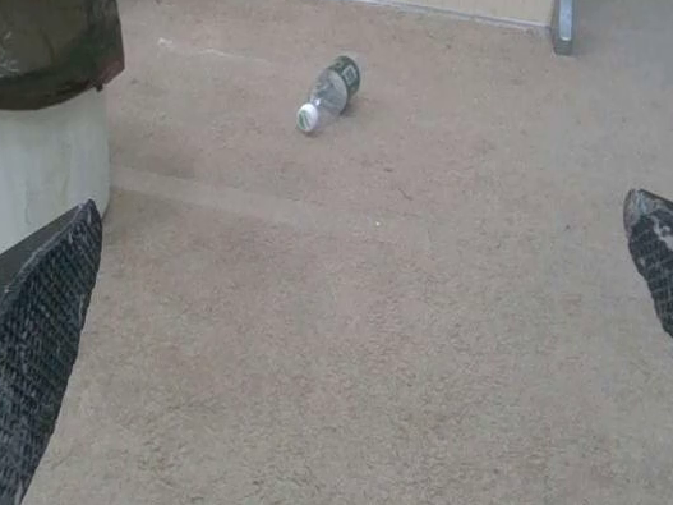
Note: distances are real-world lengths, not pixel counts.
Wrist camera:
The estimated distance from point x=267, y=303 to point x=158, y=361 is 12.7 cm.
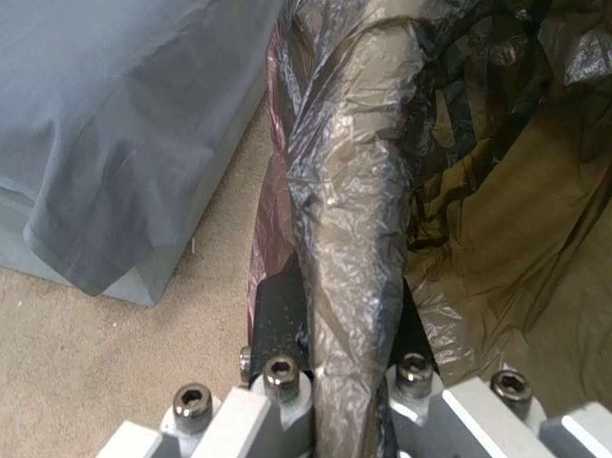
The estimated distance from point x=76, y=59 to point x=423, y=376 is 45.9 cm.
